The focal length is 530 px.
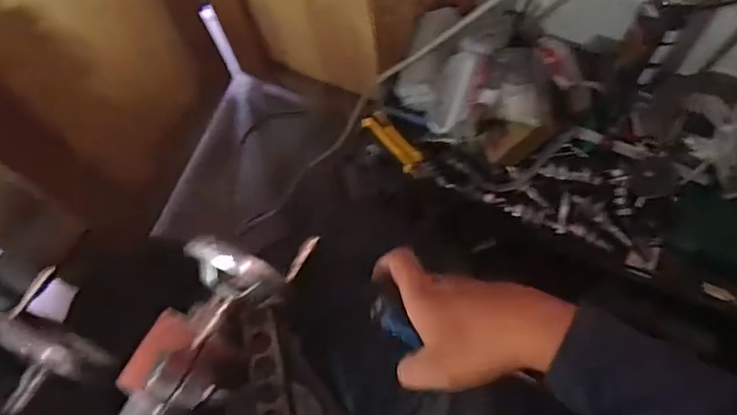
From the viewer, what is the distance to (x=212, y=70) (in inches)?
55.88

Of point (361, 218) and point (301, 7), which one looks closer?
point (361, 218)

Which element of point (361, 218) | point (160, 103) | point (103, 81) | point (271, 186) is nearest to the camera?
point (361, 218)

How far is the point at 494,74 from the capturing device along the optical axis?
2.158 ft

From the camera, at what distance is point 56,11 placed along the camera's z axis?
97.5 cm

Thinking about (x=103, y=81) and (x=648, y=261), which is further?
(x=103, y=81)

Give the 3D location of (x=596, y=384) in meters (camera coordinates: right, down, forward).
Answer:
(0.141, 0.109, 0.314)

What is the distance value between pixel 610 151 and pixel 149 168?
0.975 m

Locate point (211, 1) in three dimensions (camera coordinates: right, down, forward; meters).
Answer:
(-0.366, -0.485, 1.288)

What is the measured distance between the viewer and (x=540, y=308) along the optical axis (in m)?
0.329

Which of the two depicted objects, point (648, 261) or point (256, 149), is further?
point (256, 149)

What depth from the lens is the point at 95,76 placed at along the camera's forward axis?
3.524 feet

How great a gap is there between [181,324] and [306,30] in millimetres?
963

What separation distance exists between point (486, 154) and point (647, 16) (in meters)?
0.265

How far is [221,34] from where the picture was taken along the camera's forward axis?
1.406 meters

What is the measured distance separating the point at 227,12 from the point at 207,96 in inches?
8.94

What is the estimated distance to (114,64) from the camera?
1.102 meters

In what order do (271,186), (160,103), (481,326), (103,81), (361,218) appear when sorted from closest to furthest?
(481,326)
(361,218)
(103,81)
(160,103)
(271,186)

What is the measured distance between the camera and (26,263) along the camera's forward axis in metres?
0.880

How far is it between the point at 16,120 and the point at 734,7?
1132mm

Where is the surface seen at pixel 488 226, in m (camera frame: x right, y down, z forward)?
(0.194, 0.031, 0.833)

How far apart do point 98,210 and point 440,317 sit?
39.36 inches

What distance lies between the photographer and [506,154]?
2.285ft
